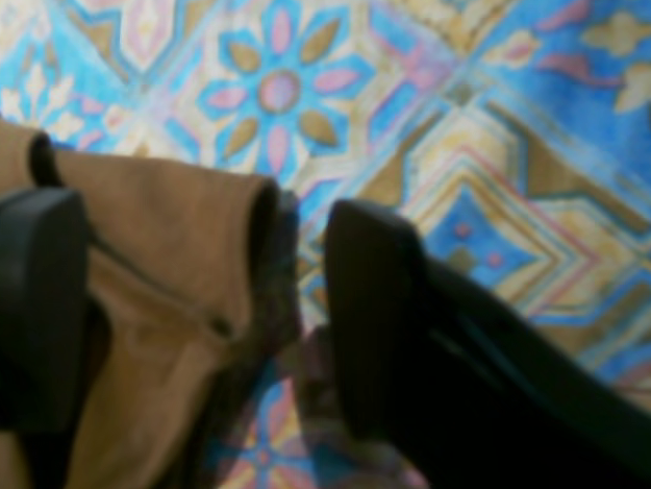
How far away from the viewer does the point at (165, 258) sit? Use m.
0.180 metres
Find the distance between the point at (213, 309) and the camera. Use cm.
18.5 centimetres
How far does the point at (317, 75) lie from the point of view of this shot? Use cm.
21.3 centimetres
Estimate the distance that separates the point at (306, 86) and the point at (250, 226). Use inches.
2.4 inches
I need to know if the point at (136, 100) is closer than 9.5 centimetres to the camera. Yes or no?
no
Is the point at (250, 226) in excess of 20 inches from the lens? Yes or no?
no
